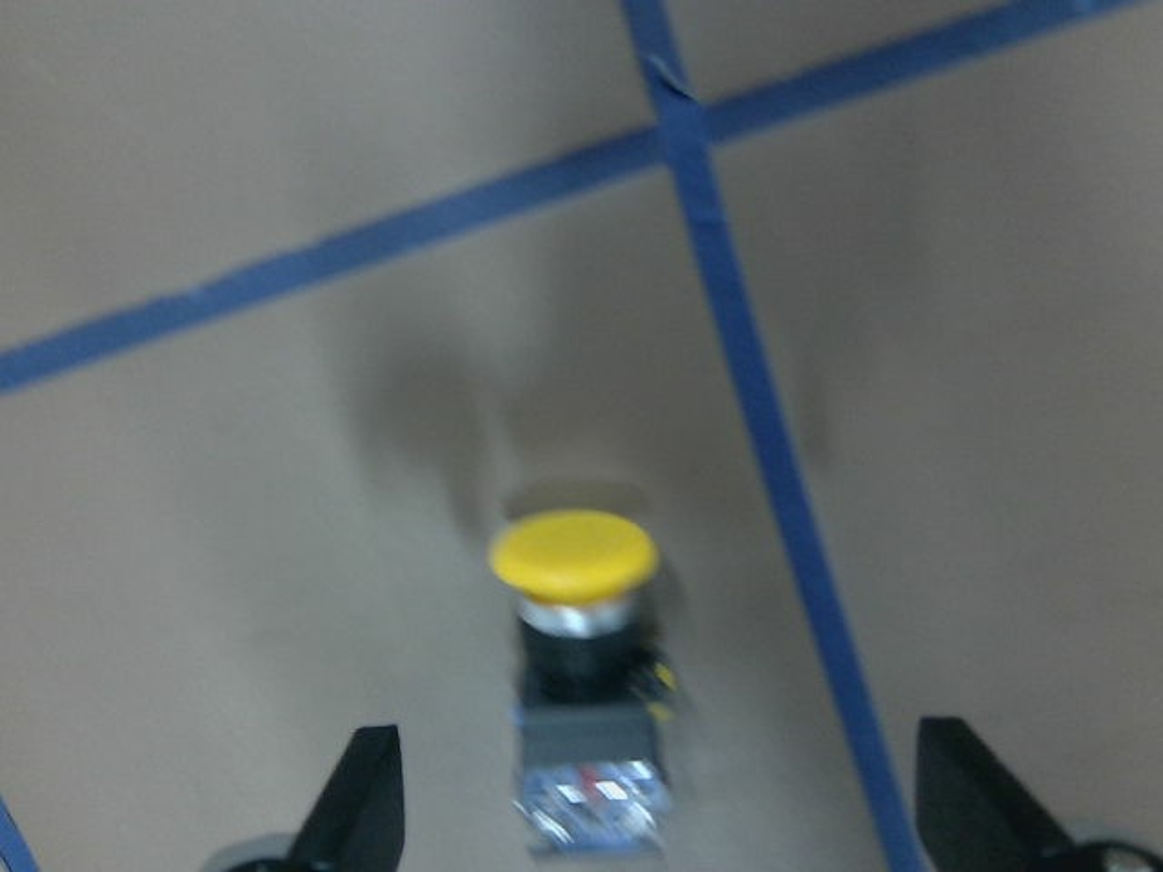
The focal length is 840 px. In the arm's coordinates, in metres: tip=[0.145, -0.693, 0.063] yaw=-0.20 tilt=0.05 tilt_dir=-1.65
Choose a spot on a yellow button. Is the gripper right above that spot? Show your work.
Yellow button: pixel (567, 558)
Where the gripper would land: (638, 647)
Gap right in the picture ≈ -0.016 m
Gap up in the picture ≈ 0.024 m
Picture right, in the arm's axes = (cos(yaw), sin(yaw)) = (cos(-0.20), sin(-0.20)) = (0.980, -0.199)
Picture up, in the arm's axes = (-sin(yaw), cos(yaw)) = (0.199, 0.980)
Move = gap right · picture right + gap up · picture up = -0.016 · (0.980, -0.199) + 0.024 · (0.199, 0.980) = (-0.011, 0.027) m
Goal = tip + move = (0.145, -0.693) + (-0.011, 0.027) = (0.134, -0.666) m
Length of the move = √((-0.011)² + 0.027²) = 0.029 m
Lined up (within 0.02 m)? 0.029 ≥ 0.02, so no
